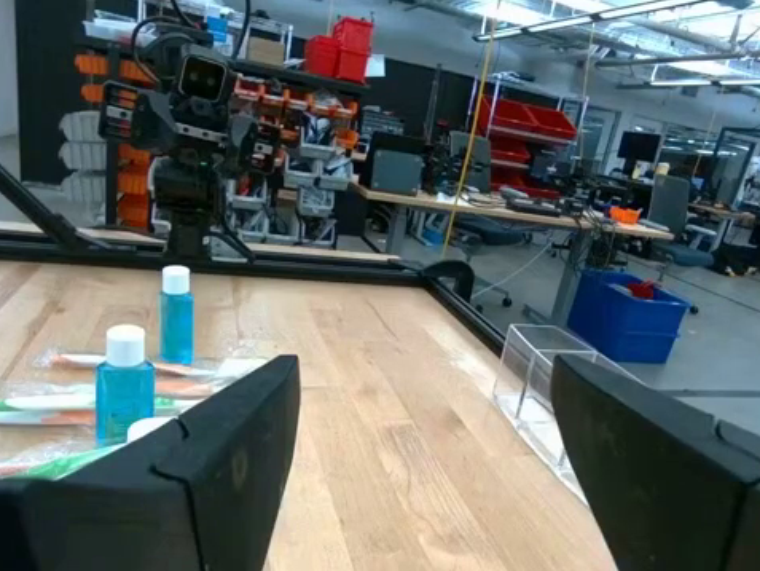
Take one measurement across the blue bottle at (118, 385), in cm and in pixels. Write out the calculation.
Actual span ~ 3.5 cm
Endpoints: (96, 385), (153, 385)
Span in the image = 153 - 96 = 57 px
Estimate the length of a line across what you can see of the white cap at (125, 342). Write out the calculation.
Actual span ~ 2.5 cm
Endpoints: (125, 326), (125, 366)
Span in the image = 366 - 326 = 40 px
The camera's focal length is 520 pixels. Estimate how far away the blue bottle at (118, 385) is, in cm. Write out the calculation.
Depth = focal length * actual span / span in the image = 520 * 3.5 / 57 = 31.9 cm
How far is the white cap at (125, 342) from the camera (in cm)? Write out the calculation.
Depth = focal length * actual span / span in the image = 520 * 2.5 / 40 = 32.5 cm
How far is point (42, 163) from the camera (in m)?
3.89
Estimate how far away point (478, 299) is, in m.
3.53
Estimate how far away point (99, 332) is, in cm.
50.9
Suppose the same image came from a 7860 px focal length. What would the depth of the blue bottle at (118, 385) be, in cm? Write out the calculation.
Depth = focal length * actual span / span in the image = 7860 * 3.5 / 57 = 482.6 cm
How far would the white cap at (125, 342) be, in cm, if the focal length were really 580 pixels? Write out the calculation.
Depth = focal length * actual span / span in the image = 580 * 2.5 / 40 = 36.2 cm
